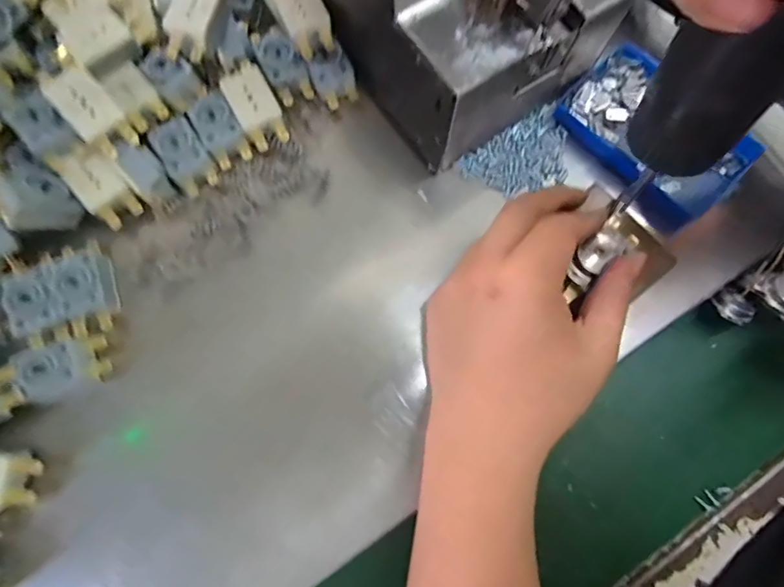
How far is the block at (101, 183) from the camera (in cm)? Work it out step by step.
Edges: (56, 155), (118, 230)
True size ≈ 5.9 cm
Size in pixels = √((118 − 56)² + (230 − 155)²) = 97 px
Focal length ≈ 450 px
Distance from the camera = focal length × true size ÷ size in pixels = 450 × 5.9 ÷ 97 = 27.4 cm
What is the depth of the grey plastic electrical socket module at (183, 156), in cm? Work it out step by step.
Edges: (154, 127), (198, 194)
True size ≈ 5.0 cm
Size in pixels = √((198 − 154)² + (194 − 127)²) = 80 px
Distance from the camera = focal length × true size ÷ size in pixels = 450 × 5.0 ÷ 80 = 28.1 cm
